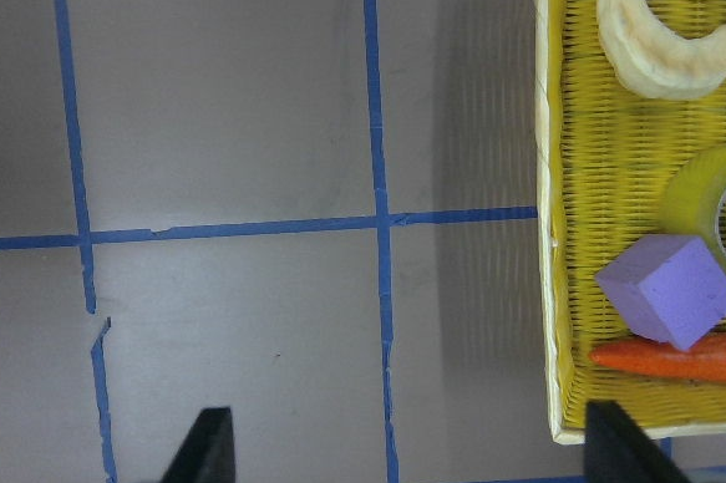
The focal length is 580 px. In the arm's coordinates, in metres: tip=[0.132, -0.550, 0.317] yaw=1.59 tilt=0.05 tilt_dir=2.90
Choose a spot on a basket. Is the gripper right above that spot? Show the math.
Basket: at (613, 146)
Where the gripper would land: (375, 260)
Error right in the picture ≈ 0.192 m
Error up in the picture ≈ 0.088 m
Picture right, in the arm's axes = (cos(yaw), sin(yaw)) = (cos(1.59), sin(1.59)) = (-0.019, 1.000)
Picture up, in the arm's axes = (-sin(yaw), cos(yaw)) = (-1.000, -0.019)
Move = error right * picture right + error up * picture up = 0.192 * (-0.019, 1.000) + 0.088 * (-1.000, -0.019) = (-0.092, 0.190) m
Goal = tip + move = (0.132, -0.550) + (-0.092, 0.190) = (0.040, -0.360) m
Distance to move = sqrt((-0.092)^2 + 0.190^2) = 0.211 m
Lined up (within 0.02 m)? 0.211 >= 0.02, so no
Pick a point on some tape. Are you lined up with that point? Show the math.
Tape: at (696, 196)
Where the gripper would land: (375, 260)
Error right in the picture ≈ 0.238 m
Error up in the picture ≈ 0.048 m
Picture right, in the arm's axes = (cos(yaw), sin(yaw)) = (cos(1.59), sin(1.59)) = (-0.019, 1.000)
Picture up, in the arm's axes = (-sin(yaw), cos(yaw)) = (-1.000, -0.019)
Move = error right * picture right + error up * picture up = 0.238 * (-0.019, 1.000) + 0.048 * (-1.000, -0.019) = (-0.053, 0.237) m
Goal = tip + move = (0.132, -0.550) + (-0.053, 0.237) = (0.079, -0.313) m
Distance to move = sqrt((-0.053)^2 + 0.237^2) = 0.243 m
Lined up (within 0.02 m)? 0.243 >= 0.02, so no
